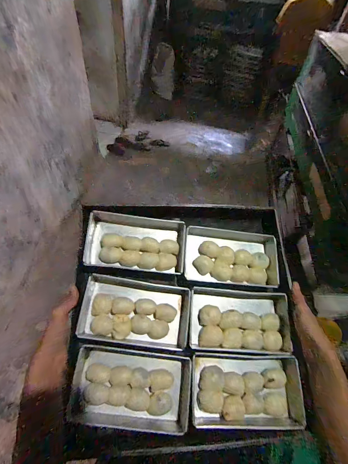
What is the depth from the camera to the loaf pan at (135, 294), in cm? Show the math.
Edge pixels: (80, 306), (189, 322)
Physical size parallel to the image plane: about 22.8 cm
Size in pixels = sqrt((189 - 80)^2 + (322 - 306)^2) = 110 px
Focal length: about 240 px
Distance = focal length * physical size / size in pixels = 240 * 22.8 / 110 = 49.7 cm
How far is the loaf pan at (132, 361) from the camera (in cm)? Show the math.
Edge pixels: (72, 382), (190, 398)
Physical size parallel to the image plane: about 21.9 cm
Size in pixels = sqrt((190 - 72)^2 + (398 - 382)^2) = 119 px
Distance = focal length * physical size / size in pixels = 240 * 21.9 / 119 = 44.2 cm
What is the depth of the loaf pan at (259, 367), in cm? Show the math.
Edge pixels: (191, 392), (303, 392)
Physical size parallel to the image plane: about 22.1 cm
Size in pixels = 303 - 191 = 112 px
Distance = focal length * physical size / size in pixels = 240 * 22.1 / 112 = 47.4 cm
